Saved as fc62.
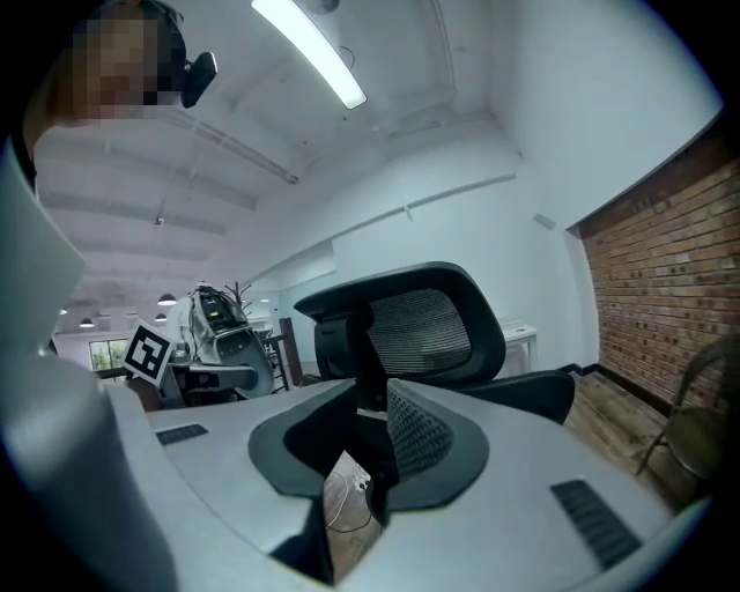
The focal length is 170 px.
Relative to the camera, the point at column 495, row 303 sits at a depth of 1.49 m.
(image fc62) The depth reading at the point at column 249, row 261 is 3.01 m.
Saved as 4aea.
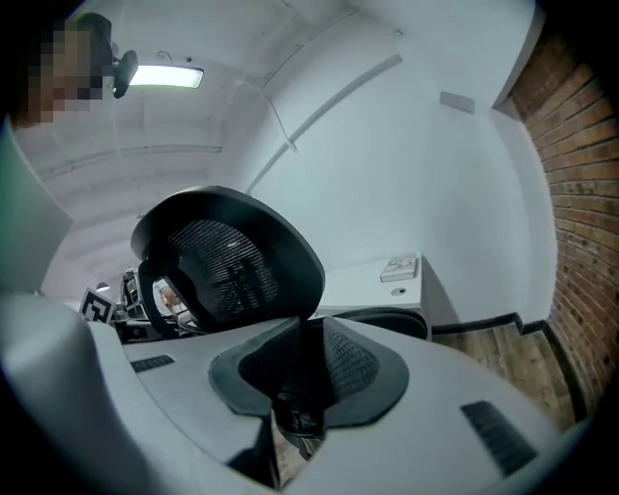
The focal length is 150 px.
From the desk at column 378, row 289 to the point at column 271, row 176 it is 1.66 m.
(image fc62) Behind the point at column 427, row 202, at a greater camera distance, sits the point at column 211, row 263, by 2.05 m.
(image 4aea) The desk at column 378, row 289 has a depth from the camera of 0.67 m.
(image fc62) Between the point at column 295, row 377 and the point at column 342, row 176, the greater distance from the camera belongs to the point at column 295, row 377.
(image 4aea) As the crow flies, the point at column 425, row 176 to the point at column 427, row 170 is 0.04 m.
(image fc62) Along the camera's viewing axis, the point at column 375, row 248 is 1.99 m out.
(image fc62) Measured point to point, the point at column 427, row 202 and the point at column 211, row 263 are 5.46 m apart.
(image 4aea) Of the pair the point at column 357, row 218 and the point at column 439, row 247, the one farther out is the point at column 357, row 218.
